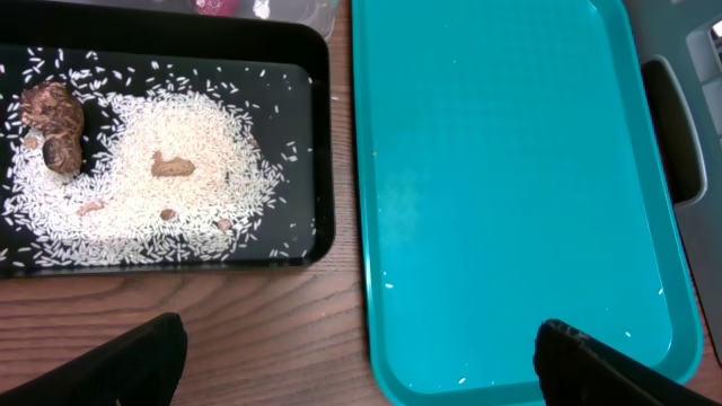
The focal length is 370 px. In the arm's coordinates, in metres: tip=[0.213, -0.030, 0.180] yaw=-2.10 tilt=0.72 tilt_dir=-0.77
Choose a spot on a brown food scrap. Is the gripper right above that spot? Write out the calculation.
Brown food scrap: at (178, 167)
Where the gripper would land: (307, 307)
Offset right in the picture ≈ -0.099 m
Offset up in the picture ≈ 0.101 m
Picture right, in the arm's axes = (cos(yaw), sin(yaw)) = (cos(-2.10), sin(-2.10)) = (-0.505, -0.863)
Picture up, in the arm's axes = (-sin(yaw), cos(yaw)) = (0.863, -0.505)
Move = offset right * picture right + offset up * picture up = -0.099 * (-0.505, -0.863) + 0.101 * (0.863, -0.505) = (0.137, 0.034) m
Goal = tip + move = (0.213, -0.030) + (0.137, 0.034) = (0.350, 0.004) m
Length of the move = sqrt(0.137^2 + 0.034^2) = 0.141 m
Lined up (within 0.02 m)? 0.141 >= 0.02, so no
